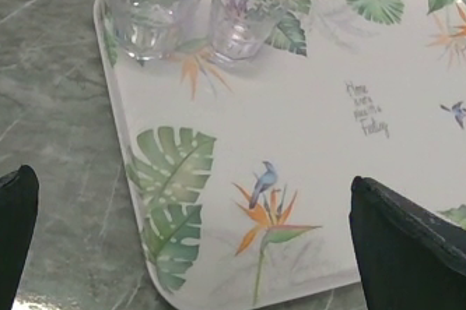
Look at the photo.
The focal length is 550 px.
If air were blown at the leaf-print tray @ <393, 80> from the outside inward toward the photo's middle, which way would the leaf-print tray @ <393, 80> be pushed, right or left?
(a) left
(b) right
a
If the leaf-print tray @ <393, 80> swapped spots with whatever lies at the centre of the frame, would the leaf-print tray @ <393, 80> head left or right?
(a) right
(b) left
b
